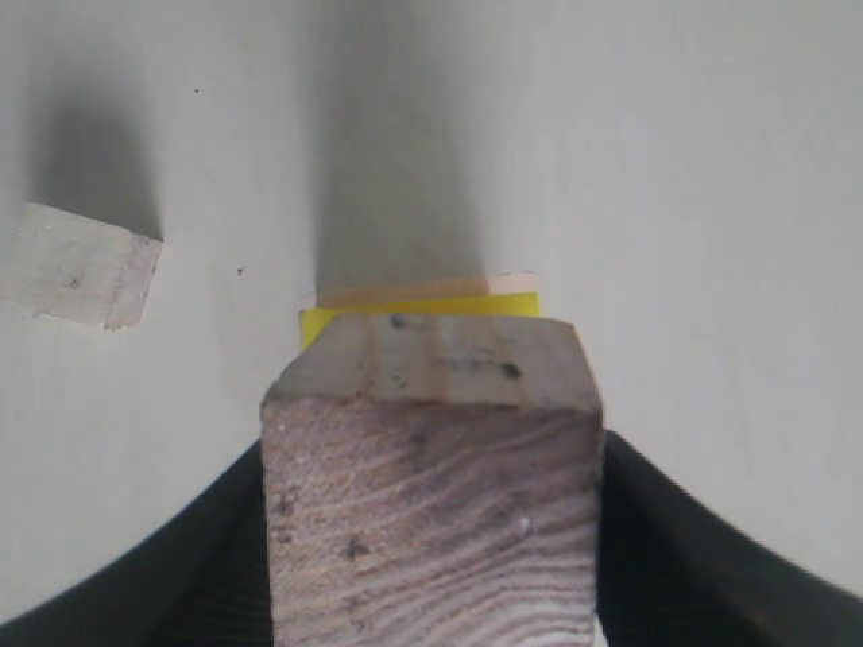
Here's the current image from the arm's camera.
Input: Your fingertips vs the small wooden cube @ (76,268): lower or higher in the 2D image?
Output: lower
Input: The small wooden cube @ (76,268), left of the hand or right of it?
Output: left
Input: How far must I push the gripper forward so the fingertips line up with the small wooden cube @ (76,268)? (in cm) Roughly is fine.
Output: 14 centimetres
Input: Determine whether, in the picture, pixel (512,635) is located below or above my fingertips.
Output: below
